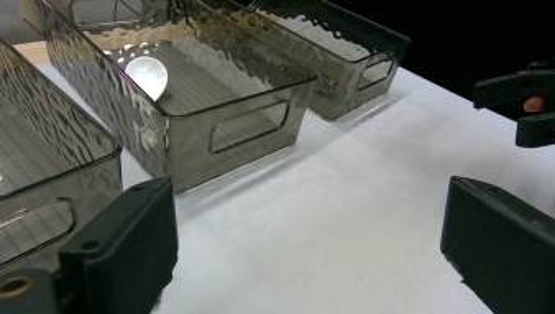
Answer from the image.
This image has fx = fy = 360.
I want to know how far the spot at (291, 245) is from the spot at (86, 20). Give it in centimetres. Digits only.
34.5
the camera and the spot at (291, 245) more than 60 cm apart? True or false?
false
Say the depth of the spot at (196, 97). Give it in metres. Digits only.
0.400
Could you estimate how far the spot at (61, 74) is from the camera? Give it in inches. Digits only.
15.3
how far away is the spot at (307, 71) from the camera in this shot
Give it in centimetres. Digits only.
34.0
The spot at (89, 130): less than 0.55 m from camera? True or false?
true
